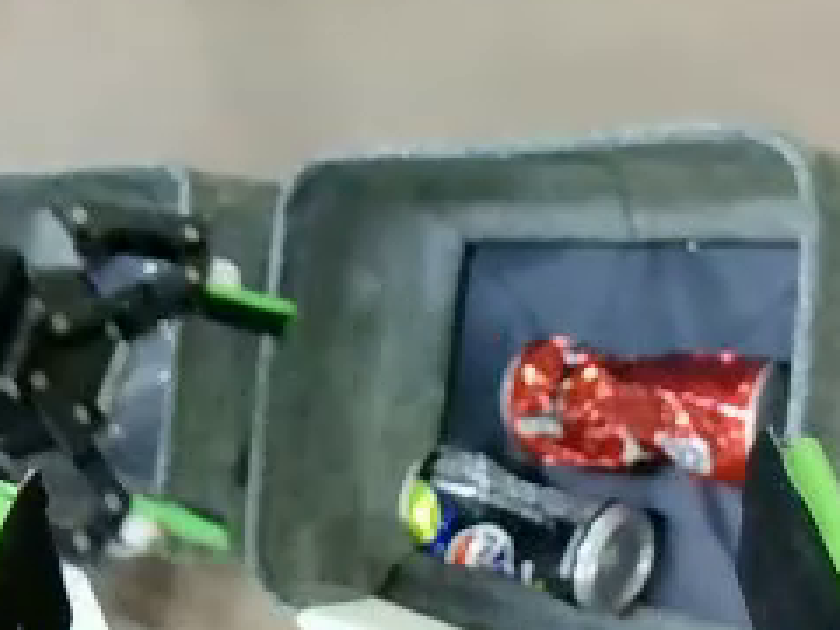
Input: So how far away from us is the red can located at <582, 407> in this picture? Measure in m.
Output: 0.533m.
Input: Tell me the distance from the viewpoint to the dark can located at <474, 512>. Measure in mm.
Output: 570mm from the camera.
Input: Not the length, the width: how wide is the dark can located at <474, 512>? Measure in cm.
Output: 4.4cm
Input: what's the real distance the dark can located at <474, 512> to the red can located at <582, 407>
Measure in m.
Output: Straight line: 0.078m.
